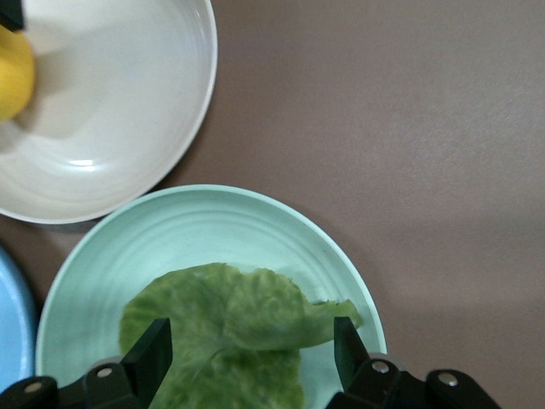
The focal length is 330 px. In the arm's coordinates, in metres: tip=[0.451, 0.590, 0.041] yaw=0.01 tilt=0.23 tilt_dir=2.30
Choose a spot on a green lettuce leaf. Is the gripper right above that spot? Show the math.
Green lettuce leaf: at (241, 325)
Going straight down, the gripper lands at: (257, 320)
Error right in the picture ~ -0.009 m
Error up in the picture ~ -0.004 m
Picture right, in the arm's axes = (cos(yaw), sin(yaw)) = (cos(0.01), sin(0.01)) = (1.000, 0.010)
Picture up, in the arm's axes = (-sin(yaw), cos(yaw)) = (-0.010, 1.000)
Move = error right * picture right + error up * picture up = -0.009 * (1.000, 0.010) + (-0.004) * (-0.010, 1.000) = (-0.009, -0.004) m
Goal = tip + move = (0.451, 0.590) + (-0.009, -0.004) = (0.442, 0.586) m
Length of the move = sqrt((-0.009)**2 + (-0.004)**2) = 0.010 m
Lined up (within 0.02 m)? 0.010 < 0.02, so yes
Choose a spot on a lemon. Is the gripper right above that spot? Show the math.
Lemon: at (18, 72)
Going straight down, the gripper lands at: (257, 320)
Error right in the picture ~ -0.145 m
Error up in the picture ~ 0.144 m
Picture right, in the arm's axes = (cos(yaw), sin(yaw)) = (cos(0.01), sin(0.01)) = (1.000, 0.010)
Picture up, in the arm's axes = (-sin(yaw), cos(yaw)) = (-0.010, 1.000)
Move = error right * picture right + error up * picture up = -0.145 * (1.000, 0.010) + 0.144 * (-0.010, 1.000) = (-0.146, 0.143) m
Goal = tip + move = (0.451, 0.590) + (-0.146, 0.143) = (0.305, 0.733) m
Length of the move = sqrt((-0.146)**2 + 0.143**2) = 0.204 m
Lined up (within 0.02 m)? 0.204 >= 0.02, so no
